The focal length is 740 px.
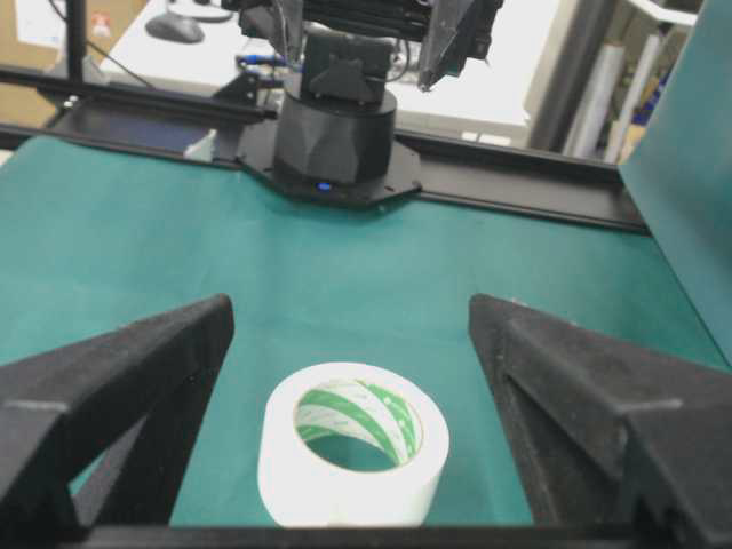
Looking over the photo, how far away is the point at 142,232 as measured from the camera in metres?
0.65

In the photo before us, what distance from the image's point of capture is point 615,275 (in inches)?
29.39

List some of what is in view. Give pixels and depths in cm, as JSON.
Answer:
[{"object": "duct tape", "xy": [352, 454], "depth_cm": 47.5}]

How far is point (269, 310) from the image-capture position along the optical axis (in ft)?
1.94

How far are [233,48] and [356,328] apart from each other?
878 millimetres

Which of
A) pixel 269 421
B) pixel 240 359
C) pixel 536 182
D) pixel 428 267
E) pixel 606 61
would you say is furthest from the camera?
pixel 606 61

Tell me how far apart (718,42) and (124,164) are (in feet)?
2.04

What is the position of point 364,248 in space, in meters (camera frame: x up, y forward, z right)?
(0.035, 0.698, 0.003)

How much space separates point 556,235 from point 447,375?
304 mm

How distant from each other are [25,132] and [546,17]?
2.46 m

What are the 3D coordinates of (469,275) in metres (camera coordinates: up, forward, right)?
(0.010, 0.693, 0.100)

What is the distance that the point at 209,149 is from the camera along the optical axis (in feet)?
2.61

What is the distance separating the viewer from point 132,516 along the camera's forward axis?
0.12m

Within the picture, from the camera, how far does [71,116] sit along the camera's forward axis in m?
0.84

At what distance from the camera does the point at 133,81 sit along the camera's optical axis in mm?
1066

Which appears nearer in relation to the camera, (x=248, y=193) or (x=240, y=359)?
(x=240, y=359)

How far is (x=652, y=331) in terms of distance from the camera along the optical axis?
0.67 m

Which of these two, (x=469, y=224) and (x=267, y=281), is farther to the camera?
(x=469, y=224)
